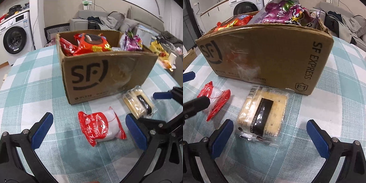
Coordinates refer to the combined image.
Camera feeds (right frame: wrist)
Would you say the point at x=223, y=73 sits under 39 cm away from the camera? Yes
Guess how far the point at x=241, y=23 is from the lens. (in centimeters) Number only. 11.6
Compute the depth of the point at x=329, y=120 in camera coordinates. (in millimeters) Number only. 123
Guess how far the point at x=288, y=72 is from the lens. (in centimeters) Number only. 11.5
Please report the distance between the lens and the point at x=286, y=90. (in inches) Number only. 6.0
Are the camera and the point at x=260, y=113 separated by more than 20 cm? No
